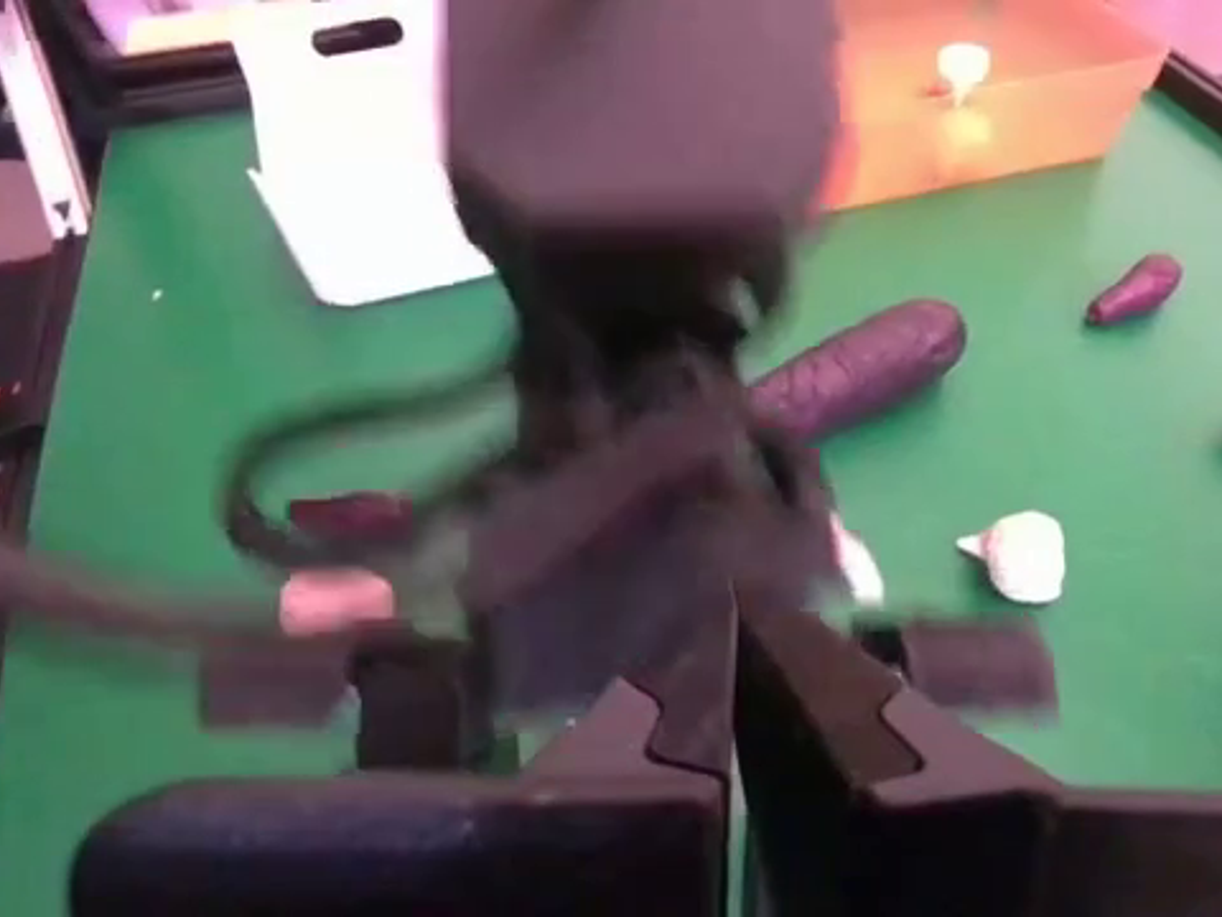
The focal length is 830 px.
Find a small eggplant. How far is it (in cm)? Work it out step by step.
Location: (1146, 289)
Edge pixels: (1101, 325), (1174, 262)
Span in pixels = sqrt((1174 - 1101)^2 + (325 - 262)^2) = 96 px
Physical span: about 5.0 cm
Depth = focal length * physical span / span in pixels = 830 * 5.0 / 96 = 43.2 cm
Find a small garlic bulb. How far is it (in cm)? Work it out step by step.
Location: (1017, 546)
Edge pixels: (1000, 518), (1042, 603)
Span in pixels = sqrt((1042 - 1000)^2 + (603 - 518)^2) = 95 px
Physical span: about 3.7 cm
Depth = focal length * physical span / span in pixels = 830 * 3.7 / 95 = 32.3 cm
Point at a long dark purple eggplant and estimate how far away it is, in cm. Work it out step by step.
Location: (887, 357)
Edge pixels: (842, 331), (882, 411)
Span in pixels = sqrt((882 - 842)^2 + (411 - 331)^2) = 89 px
Physical span: about 4.0 cm
Depth = focal length * physical span / span in pixels = 830 * 4.0 / 89 = 37.3 cm
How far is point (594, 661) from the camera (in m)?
0.13
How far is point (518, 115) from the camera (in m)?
0.12
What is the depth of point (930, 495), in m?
0.36
